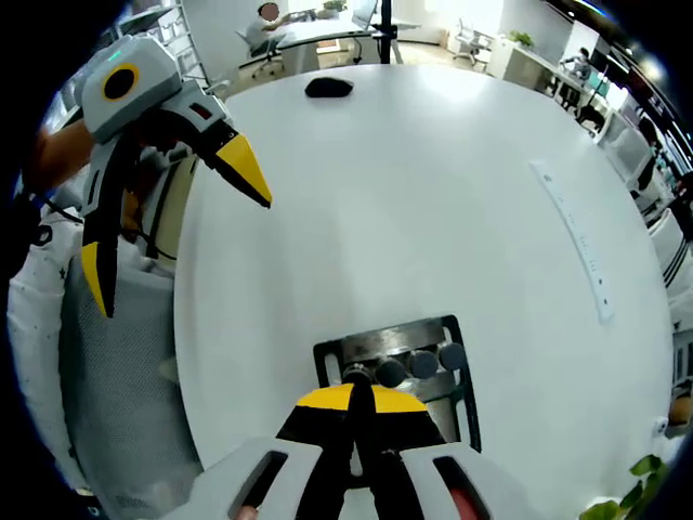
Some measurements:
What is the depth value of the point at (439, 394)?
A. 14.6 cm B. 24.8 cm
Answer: A. 14.6 cm
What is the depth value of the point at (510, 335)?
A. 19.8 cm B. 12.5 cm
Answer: A. 19.8 cm
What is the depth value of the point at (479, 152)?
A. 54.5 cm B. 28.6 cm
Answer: B. 28.6 cm
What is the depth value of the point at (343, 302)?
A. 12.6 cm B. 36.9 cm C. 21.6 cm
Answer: C. 21.6 cm
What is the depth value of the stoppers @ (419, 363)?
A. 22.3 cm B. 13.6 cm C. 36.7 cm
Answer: B. 13.6 cm
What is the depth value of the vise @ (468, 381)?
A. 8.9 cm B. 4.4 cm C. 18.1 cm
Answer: C. 18.1 cm
